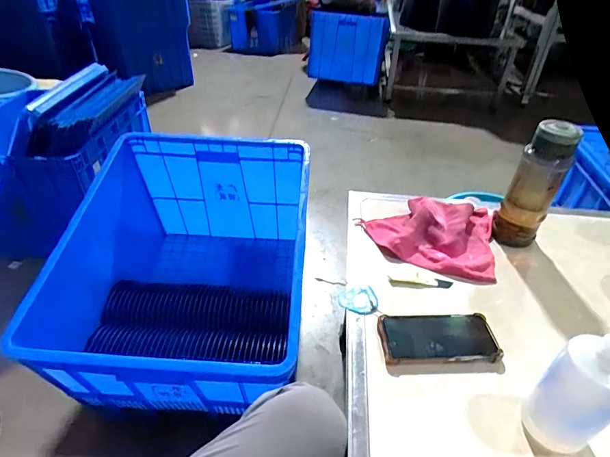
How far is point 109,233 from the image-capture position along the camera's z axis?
1.333 m

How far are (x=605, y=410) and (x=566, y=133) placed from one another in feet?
1.383

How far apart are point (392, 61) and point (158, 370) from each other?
249.1cm

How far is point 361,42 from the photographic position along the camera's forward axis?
235.7cm

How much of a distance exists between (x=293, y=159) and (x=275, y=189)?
131mm

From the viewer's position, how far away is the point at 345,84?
2546mm

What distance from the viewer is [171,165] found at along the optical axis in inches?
42.27

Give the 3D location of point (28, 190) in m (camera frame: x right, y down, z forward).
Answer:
(-0.862, -0.118, 1.206)

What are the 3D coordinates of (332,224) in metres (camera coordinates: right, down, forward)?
(0.107, -0.018, 1.532)

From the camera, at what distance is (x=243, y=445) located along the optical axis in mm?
426

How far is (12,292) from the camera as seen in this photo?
133.4cm

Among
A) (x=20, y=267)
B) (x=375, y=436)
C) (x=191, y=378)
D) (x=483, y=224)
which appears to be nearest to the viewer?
(x=375, y=436)

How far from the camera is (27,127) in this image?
50.69 inches

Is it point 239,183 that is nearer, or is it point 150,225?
point 239,183

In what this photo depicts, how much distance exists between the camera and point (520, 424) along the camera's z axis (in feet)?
1.546

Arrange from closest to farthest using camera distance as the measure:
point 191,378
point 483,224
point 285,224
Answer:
point 191,378 → point 483,224 → point 285,224

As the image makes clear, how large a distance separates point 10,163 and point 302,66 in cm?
187.7

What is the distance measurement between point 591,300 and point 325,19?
1961 mm

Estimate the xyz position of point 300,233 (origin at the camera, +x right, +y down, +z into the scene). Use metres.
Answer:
(-0.009, 0.011, 0.808)

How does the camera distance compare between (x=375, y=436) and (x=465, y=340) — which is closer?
(x=375, y=436)

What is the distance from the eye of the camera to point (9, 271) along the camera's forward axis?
1342mm

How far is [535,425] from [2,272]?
1593 millimetres

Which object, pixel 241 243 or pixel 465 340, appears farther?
pixel 241 243
